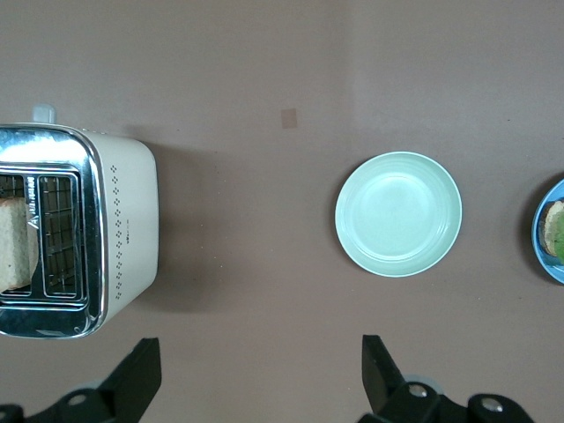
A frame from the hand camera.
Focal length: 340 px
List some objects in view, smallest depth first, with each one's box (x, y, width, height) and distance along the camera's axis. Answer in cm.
1. white and chrome toaster: [0, 123, 159, 215], 37.7 cm
2. bread slice: [0, 197, 39, 96], 38.1 cm
3. bread slice: [540, 201, 24, 55], 53.7 cm
4. mint green plate: [336, 152, 126, 126], 55.0 cm

